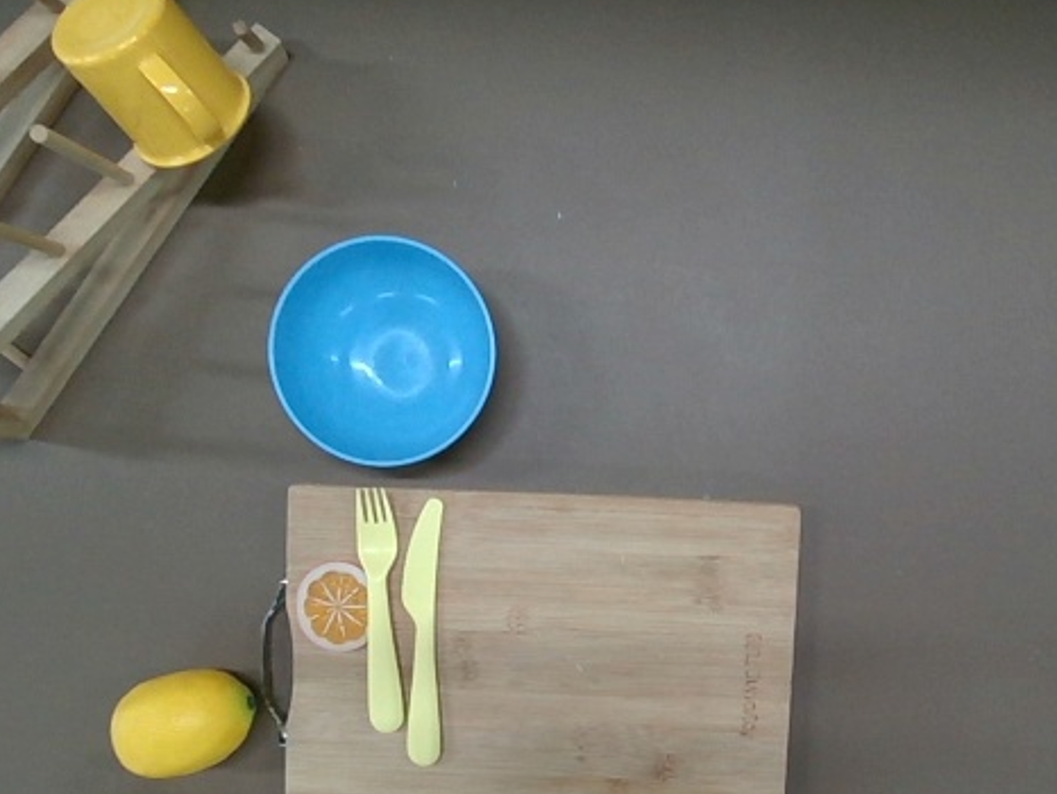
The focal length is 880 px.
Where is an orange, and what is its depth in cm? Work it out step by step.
Position in the image: (334, 588)
Endpoints: (331, 563), (331, 649)
Size in the image = 649 - 563 = 86 px
Physical size ~ 5.6 cm
Distance from the camera = focal length * physical size / size in the image = 880 * 5.6 / 86 = 57.3 cm
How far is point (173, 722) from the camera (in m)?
0.528
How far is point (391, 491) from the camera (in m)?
0.560
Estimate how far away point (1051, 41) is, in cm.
55.2
